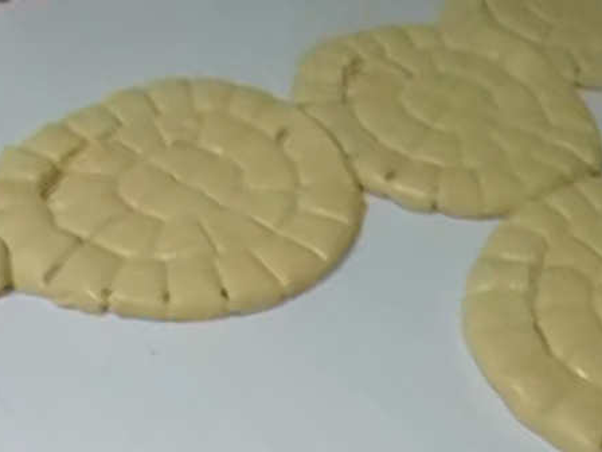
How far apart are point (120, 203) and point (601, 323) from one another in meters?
0.41

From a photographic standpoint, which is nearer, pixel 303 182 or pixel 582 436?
pixel 582 436

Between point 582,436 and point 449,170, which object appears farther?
point 449,170

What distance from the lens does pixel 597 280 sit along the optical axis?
2.271ft

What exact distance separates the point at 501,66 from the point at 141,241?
0.46 meters

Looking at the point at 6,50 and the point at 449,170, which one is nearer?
the point at 449,170

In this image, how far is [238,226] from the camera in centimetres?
71.6

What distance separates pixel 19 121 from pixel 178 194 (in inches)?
12.60

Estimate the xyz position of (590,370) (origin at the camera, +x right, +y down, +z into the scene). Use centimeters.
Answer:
(21.9, 10.9, 62.8)

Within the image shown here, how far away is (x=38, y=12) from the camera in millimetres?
1068

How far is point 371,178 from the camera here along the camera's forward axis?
77.4 cm

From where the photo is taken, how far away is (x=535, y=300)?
65.3cm

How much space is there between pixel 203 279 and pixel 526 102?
0.41 m

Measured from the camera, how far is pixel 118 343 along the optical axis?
2.590 feet

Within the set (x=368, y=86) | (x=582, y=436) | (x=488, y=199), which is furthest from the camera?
(x=368, y=86)

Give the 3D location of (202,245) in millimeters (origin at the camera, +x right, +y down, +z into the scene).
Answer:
(-83, 16, 700)

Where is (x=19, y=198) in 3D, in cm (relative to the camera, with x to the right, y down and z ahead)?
(-24.5, -2.4, 72.5)

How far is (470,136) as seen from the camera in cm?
82.3

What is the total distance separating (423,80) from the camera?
2.901 ft

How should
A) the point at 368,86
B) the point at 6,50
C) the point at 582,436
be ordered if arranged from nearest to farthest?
1. the point at 582,436
2. the point at 368,86
3. the point at 6,50

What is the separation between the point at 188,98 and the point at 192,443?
0.34 m

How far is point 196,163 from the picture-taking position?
0.77m

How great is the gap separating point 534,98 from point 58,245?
507mm
